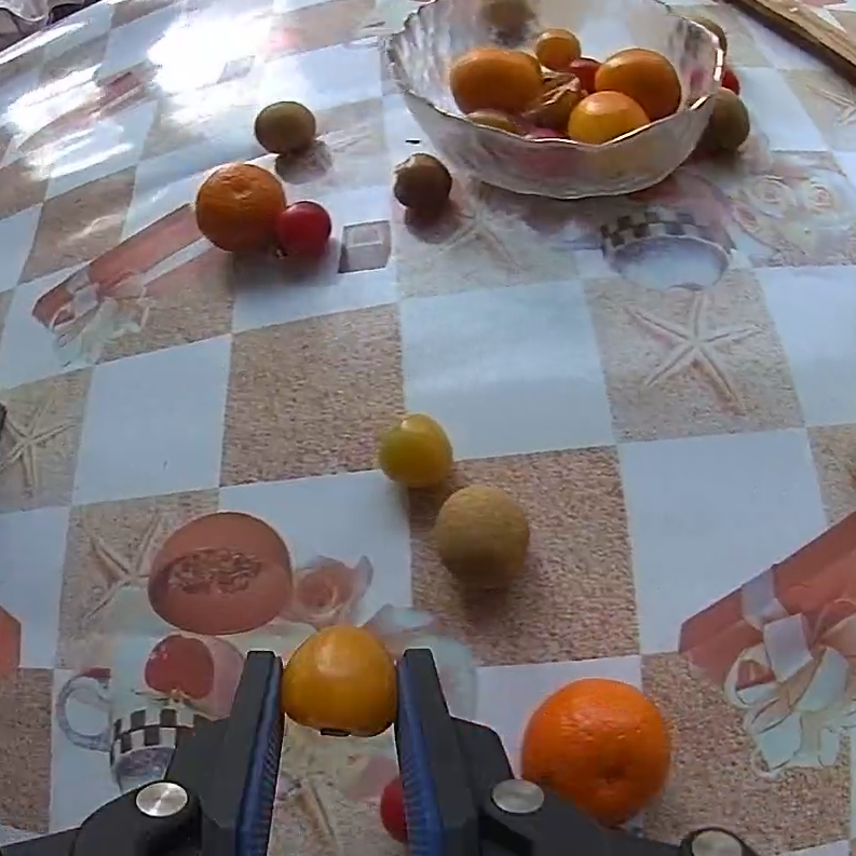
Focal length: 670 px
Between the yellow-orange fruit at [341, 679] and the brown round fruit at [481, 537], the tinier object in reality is the yellow-orange fruit.
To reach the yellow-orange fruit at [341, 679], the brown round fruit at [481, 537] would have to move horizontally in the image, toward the left.
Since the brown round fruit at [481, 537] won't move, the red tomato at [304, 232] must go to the right in the image to meet it.
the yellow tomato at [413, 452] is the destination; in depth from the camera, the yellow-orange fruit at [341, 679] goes farther
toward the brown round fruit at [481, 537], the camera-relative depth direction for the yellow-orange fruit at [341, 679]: farther
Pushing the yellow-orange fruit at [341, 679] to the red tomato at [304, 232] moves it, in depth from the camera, farther
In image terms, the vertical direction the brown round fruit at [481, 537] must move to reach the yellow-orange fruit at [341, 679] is down.
